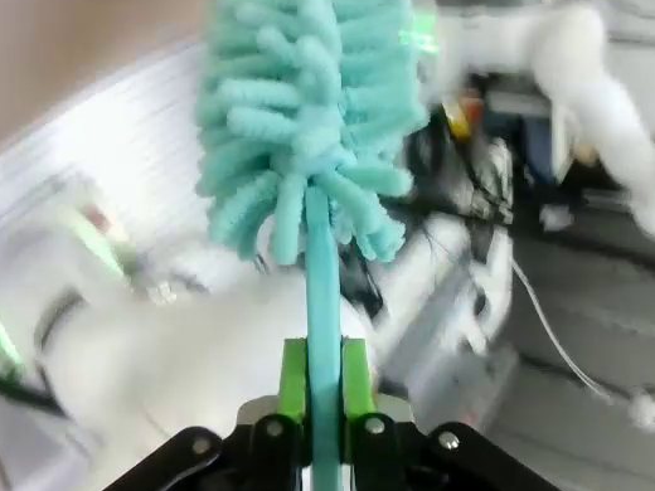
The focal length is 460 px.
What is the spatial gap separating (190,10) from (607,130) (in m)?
0.692

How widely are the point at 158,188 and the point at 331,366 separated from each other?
19.15 inches

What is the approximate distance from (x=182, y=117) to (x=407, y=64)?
0.489 meters

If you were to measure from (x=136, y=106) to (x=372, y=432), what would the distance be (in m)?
0.513

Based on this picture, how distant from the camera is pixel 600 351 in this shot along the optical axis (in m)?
2.428

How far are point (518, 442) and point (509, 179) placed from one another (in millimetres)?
1660

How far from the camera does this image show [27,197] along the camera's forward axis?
420 mm

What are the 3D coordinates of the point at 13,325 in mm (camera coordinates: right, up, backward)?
(-308, -78, -370)

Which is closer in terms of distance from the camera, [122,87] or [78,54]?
[78,54]

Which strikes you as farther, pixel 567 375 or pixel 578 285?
pixel 578 285

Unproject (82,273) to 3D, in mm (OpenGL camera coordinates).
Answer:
(-232, -26, -391)

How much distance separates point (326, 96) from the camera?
118 mm

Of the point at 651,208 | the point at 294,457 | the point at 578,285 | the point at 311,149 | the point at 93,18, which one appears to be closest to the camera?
the point at 294,457

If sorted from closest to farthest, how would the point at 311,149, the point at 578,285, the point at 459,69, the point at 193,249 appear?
the point at 311,149 < the point at 193,249 < the point at 459,69 < the point at 578,285

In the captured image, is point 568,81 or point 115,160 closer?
point 115,160

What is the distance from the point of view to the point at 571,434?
81.38 inches

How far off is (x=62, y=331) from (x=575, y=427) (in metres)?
2.542

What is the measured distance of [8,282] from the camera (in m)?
0.390

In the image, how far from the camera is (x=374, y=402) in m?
0.116

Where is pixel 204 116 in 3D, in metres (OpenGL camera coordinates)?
(-0.034, 0.036, -0.119)

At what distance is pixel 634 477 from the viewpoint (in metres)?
1.767

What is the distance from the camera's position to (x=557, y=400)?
224.6cm

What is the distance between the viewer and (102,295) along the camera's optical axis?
0.321m
